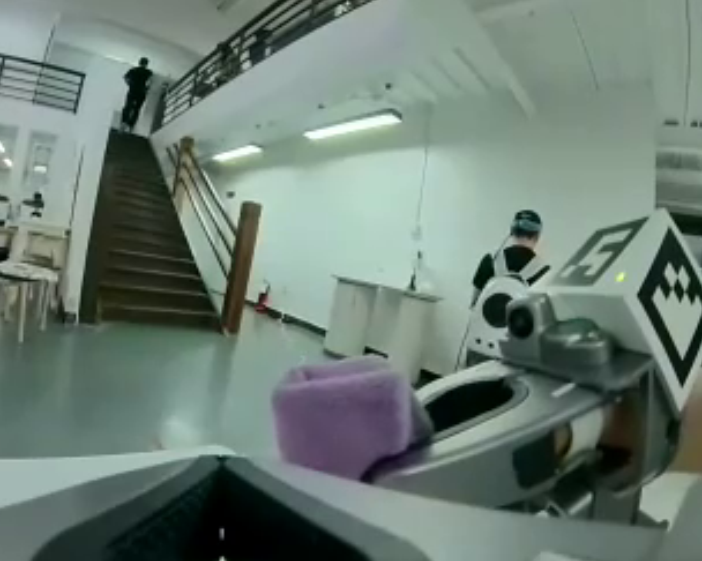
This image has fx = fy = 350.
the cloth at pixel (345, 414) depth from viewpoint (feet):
0.4
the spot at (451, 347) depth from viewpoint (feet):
9.8
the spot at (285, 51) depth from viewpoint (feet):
9.7
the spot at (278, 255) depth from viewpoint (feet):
13.4
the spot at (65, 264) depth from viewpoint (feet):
6.8
